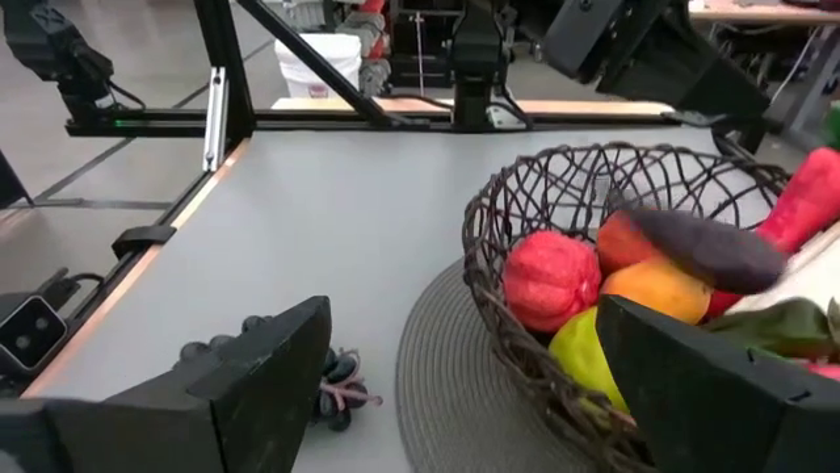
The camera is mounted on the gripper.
Operator: Left or right: where is the purple eggplant @ (710, 250) relative to the jaws? Use a full sentence.
Robot: Compared with the jaws, the purple eggplant @ (710, 250) is off to the right.
Operator: Along the approach axis only, how far from the fingertips to the purple eggplant @ (710, 250) in cm? Use a full sentence.
Robot: The forward distance from the fingertips along the gripper's axis to the purple eggplant @ (710, 250) is 15.8 centimetres.
